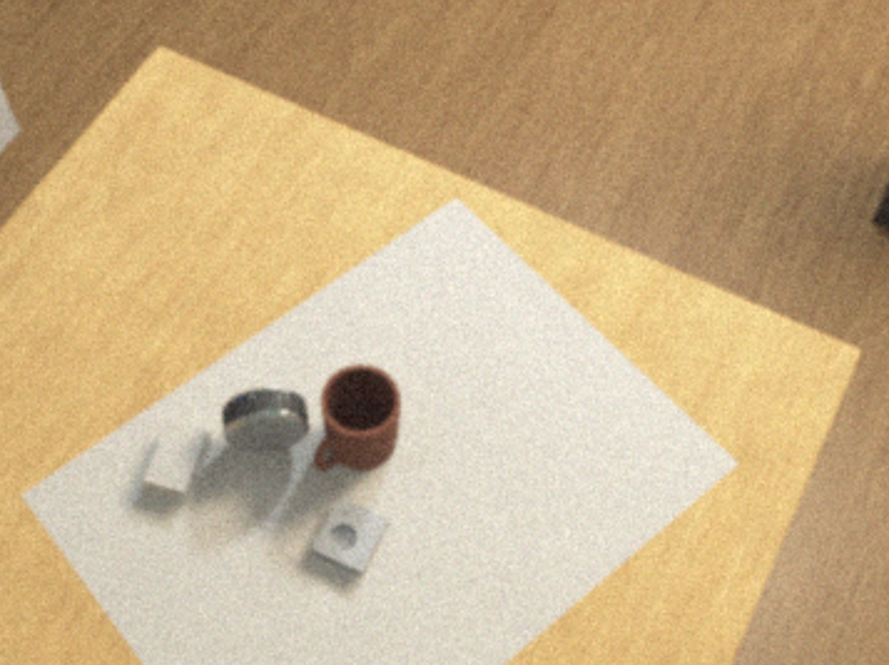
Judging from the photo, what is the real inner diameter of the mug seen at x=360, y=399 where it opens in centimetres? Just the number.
7

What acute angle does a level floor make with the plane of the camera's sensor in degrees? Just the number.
31

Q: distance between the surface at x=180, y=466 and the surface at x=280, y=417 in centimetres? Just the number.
12

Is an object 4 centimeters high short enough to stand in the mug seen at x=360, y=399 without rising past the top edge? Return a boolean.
True

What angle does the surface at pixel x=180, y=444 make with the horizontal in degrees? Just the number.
0

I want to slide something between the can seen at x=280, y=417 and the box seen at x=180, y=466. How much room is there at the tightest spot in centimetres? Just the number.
2

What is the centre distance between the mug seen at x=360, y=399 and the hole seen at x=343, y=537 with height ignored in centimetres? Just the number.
11

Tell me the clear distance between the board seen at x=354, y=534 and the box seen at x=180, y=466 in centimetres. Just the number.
14

